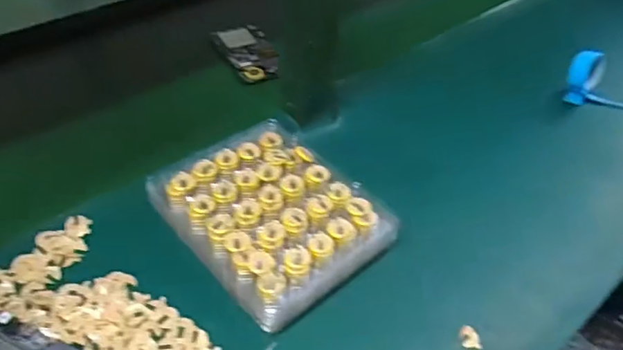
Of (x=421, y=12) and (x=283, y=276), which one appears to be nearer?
(x=283, y=276)

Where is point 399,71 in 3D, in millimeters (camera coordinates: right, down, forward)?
(121, -143, 746)

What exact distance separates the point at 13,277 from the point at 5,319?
0.041m

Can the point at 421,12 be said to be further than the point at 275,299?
Yes

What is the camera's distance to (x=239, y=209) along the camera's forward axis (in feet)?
1.481

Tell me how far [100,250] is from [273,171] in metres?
0.163

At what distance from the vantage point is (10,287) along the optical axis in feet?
1.406

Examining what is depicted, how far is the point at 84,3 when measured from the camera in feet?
3.687

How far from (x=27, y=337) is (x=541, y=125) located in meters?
0.600

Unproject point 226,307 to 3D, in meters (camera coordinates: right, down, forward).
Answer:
(-0.067, 0.103, 0.421)

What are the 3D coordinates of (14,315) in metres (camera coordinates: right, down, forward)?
(-0.223, 0.106, 0.407)

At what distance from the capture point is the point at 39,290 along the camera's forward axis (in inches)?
16.71

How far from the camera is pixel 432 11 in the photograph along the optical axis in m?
1.197

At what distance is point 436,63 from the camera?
74.1 cm

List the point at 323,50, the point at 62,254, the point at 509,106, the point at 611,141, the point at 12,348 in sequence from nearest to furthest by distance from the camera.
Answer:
the point at 12,348 → the point at 62,254 → the point at 611,141 → the point at 509,106 → the point at 323,50

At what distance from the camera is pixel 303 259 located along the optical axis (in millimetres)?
418

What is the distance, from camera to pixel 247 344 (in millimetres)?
402

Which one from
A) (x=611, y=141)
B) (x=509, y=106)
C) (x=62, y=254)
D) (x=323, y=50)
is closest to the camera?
(x=62, y=254)

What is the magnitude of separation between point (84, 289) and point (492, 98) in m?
0.539

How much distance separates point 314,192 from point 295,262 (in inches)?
3.06

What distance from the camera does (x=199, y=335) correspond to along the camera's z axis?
0.406 meters

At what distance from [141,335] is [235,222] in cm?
11.1

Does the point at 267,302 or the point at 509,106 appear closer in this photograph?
the point at 267,302
